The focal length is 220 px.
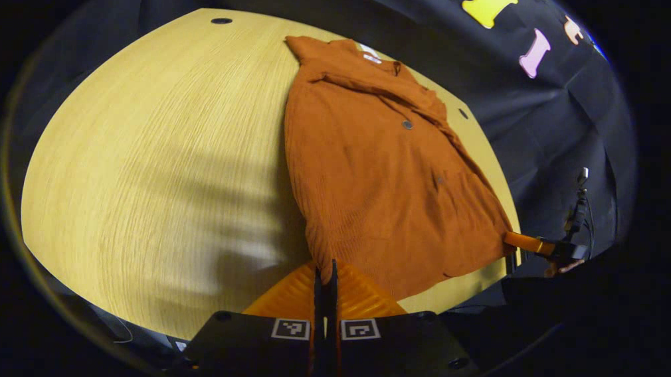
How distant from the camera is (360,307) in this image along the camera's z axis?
0.088m

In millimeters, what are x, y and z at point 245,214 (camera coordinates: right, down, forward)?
(-76, 26, 168)

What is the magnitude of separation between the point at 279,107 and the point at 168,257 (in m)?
0.223

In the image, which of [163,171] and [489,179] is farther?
[489,179]

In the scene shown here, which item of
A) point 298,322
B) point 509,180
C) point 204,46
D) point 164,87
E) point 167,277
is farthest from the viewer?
point 509,180

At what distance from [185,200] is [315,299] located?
0.446 feet

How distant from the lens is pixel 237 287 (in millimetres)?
138

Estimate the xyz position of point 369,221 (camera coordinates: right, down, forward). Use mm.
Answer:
(34, 38, 213)

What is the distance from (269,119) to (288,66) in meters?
0.155

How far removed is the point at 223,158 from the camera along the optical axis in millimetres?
179

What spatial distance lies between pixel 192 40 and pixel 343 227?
1.440 ft

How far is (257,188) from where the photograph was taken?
184mm

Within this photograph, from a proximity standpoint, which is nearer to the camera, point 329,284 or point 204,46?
point 329,284

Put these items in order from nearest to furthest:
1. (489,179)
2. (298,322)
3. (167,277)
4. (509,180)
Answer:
(298,322) → (167,277) → (489,179) → (509,180)

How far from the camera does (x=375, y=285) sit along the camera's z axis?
11.1 cm

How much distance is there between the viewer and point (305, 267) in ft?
0.435

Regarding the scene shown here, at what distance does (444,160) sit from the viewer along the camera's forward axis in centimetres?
35.6

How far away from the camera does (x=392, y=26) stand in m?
0.436

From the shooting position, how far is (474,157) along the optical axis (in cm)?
47.5

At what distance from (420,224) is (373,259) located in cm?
8.9

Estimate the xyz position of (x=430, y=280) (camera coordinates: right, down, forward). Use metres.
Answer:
(0.117, 0.129, 0.219)

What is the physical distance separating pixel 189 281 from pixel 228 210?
7.7 centimetres

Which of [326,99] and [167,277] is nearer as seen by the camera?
[167,277]
